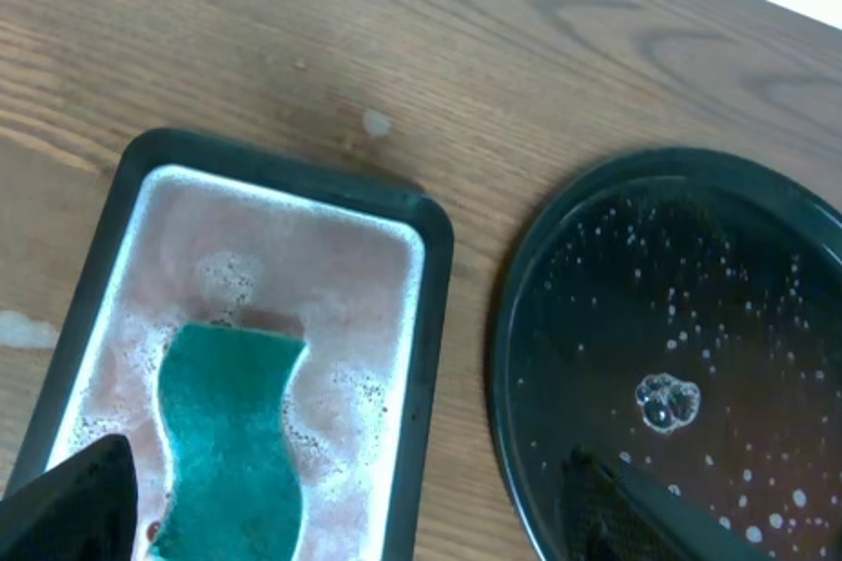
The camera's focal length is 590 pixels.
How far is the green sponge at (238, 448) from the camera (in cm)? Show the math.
Actual span ~ 5.8 cm
Edge pixels: (170, 446), (288, 451)
Apparent span = sqrt((288 - 170)**2 + (451 - 446)**2) = 118 px
Distance = focal length * actual span / apparent span = 590 * 5.8 / 118 = 29.0 cm
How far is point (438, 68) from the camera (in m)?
0.428
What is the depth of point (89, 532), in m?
0.083
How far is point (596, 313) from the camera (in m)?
0.386
